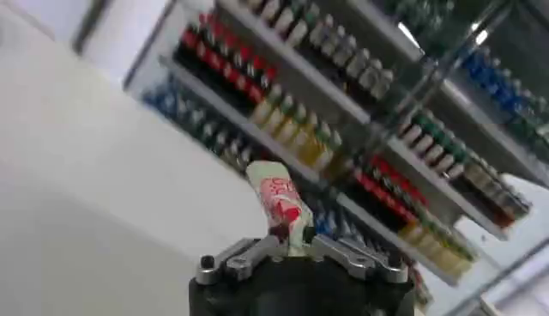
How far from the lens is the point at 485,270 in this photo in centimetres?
225.4

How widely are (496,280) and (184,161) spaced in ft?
5.419

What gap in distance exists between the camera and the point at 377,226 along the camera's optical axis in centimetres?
140.7

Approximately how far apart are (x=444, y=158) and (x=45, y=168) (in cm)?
150.0

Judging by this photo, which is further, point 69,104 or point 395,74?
point 395,74

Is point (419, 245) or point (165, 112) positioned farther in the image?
point (419, 245)

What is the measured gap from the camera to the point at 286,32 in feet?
3.977

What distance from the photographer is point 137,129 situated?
0.473 metres

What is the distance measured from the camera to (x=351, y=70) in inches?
49.36

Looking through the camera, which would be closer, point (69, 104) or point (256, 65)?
point (69, 104)

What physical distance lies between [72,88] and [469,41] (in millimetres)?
1295

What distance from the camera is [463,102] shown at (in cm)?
127.2

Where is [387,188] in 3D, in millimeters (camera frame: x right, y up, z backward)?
(552, -131, -1393)

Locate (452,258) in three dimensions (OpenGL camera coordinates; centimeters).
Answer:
(93.0, -50.4, -147.3)

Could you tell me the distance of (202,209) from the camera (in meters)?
0.422

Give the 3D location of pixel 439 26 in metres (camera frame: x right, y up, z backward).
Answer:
(0.718, 0.592, -1.226)

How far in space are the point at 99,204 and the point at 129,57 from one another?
176.6cm

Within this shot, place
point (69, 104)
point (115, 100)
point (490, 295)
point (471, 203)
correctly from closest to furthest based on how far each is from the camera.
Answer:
point (69, 104)
point (115, 100)
point (471, 203)
point (490, 295)

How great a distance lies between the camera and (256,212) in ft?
1.718

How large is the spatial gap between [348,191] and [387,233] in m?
0.285

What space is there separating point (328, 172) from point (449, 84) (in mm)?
662

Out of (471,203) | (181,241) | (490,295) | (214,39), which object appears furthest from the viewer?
(490,295)

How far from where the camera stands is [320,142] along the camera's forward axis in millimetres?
1329
